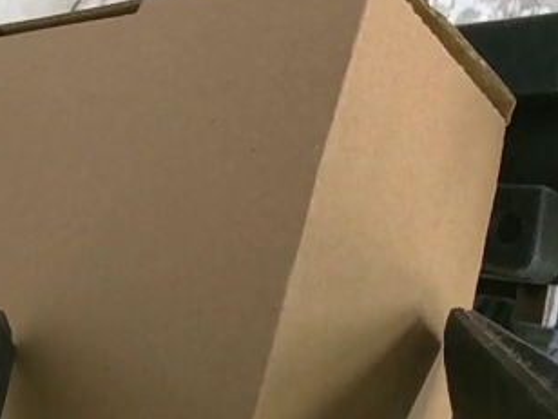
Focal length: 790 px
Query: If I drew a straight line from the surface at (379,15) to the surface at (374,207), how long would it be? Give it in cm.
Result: I'd say 3.3 centimetres.
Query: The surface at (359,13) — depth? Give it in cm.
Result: About 13.1 centimetres.
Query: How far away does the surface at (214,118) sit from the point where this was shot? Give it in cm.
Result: About 14.2 centimetres.
